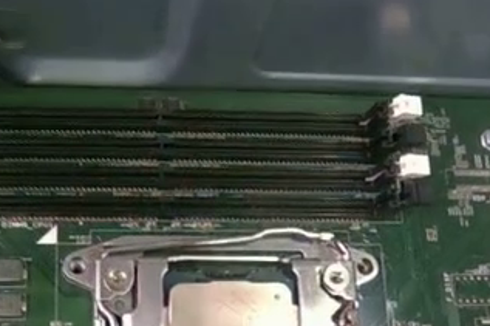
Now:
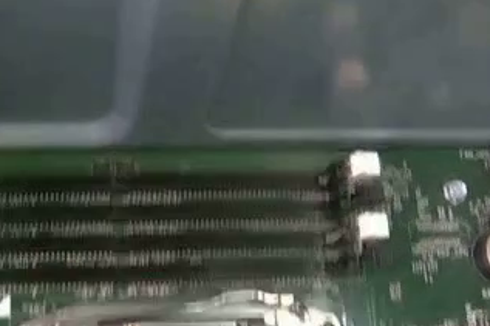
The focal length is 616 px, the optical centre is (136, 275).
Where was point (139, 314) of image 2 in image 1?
[184, 247]
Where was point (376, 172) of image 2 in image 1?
[418, 113]
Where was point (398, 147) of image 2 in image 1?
[436, 95]
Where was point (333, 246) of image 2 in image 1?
[372, 187]
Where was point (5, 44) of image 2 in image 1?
out of view
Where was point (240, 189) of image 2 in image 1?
[282, 130]
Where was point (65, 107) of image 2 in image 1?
[116, 41]
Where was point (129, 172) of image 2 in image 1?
[174, 109]
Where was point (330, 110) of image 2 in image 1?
[374, 51]
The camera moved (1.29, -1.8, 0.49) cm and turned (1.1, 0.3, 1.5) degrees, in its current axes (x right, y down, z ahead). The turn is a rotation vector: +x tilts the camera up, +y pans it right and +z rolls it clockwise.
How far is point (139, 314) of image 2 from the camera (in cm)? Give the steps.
Match in image 1: (184, 247)
Lens distortion: small
Corrected for the turn = (184, 247) rotated by (-1.1, -0.3, -1.5) degrees = (180, 258)
Disparity in y = 258 - 314 = -56 px
Pixels from centre = 258 - 275 = -17 px
Depth = (focal length × move down - pixels from centre × move ahead) / disparity = (616 × (-1.8) - (-17) × 0.49) / (-56) = (-1108.8 - (-8.33)) / (-56) = -1100.47 / (-56) = 19.7 cm
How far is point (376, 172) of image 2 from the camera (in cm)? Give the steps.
Match in image 1: (418, 113)
Lens distortion: small
Corrected for the turn = (418, 113) rotated by (-1.1, -0.3, -1.5) degrees = (409, 119)
Disparity in y = 119 - 172 = -53 px
Pixels from centre = 119 - 275 = -156 px
Depth = (focal length × move down - pixels from centre × move ahead) / disparity = (616 × (-1.8) - (-156) × 0.49) / (-53) = (-1108.8 - (-76.44)) / (-53) = -1032.36 / (-53) = 19.5 cm
